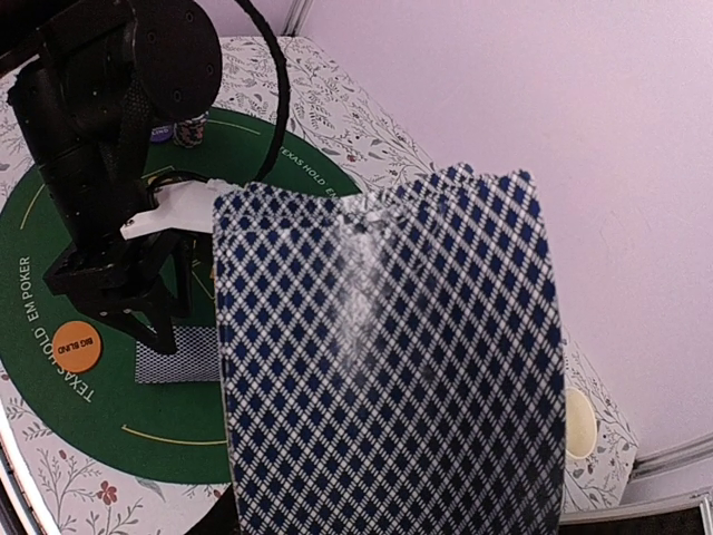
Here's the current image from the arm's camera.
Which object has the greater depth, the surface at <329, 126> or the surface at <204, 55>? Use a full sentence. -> As for the surface at <329, 126> and the surface at <204, 55>, the farther away is the surface at <329, 126>.
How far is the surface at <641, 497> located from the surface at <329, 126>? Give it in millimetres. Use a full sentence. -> The surface at <329, 126> lies at a distance from the surface at <641, 497> of about 857 mm.
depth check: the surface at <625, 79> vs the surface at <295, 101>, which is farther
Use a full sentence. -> Comparing how far the surface at <625, 79> and the surface at <295, 101> are from the camera, the farther is the surface at <295, 101>.
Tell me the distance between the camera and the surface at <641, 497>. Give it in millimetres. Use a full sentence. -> The camera sees the surface at <641, 497> at a depth of 455 mm.
